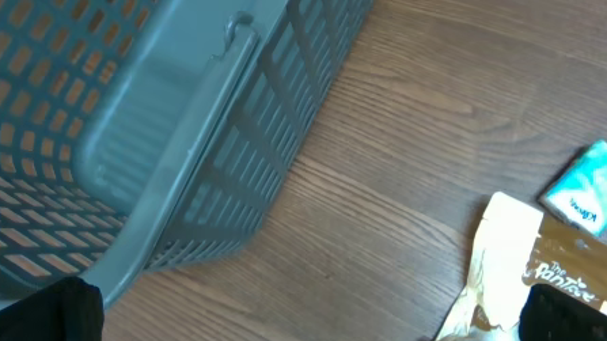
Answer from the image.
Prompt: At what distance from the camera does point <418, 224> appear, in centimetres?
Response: 42.9 centimetres.

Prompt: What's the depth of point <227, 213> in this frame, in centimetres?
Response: 31.6 centimetres.

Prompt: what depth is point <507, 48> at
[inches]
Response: 17.8 inches.

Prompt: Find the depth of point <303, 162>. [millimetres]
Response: 465 millimetres.

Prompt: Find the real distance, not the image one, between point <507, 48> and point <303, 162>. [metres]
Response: 0.244 metres.

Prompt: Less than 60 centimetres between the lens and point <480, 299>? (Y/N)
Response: Y.

